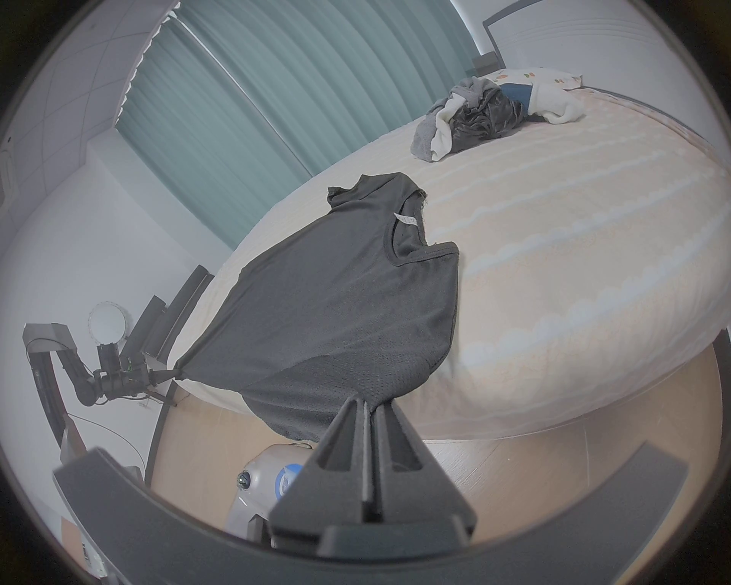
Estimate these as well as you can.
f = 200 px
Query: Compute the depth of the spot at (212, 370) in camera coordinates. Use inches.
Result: 12 inches
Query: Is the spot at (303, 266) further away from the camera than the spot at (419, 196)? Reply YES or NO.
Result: YES
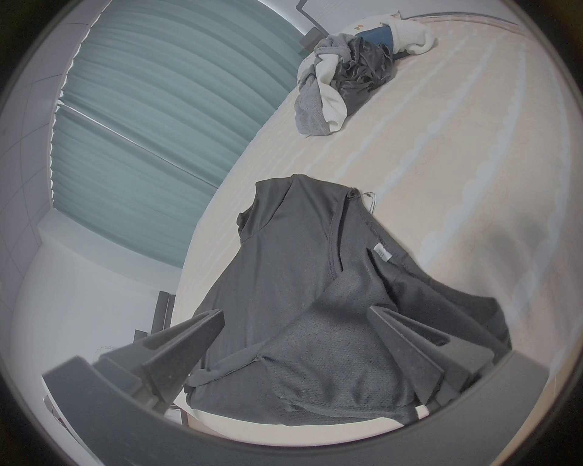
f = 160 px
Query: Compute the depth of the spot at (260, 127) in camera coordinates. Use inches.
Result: 51 inches
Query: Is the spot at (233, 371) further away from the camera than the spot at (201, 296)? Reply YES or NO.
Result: NO
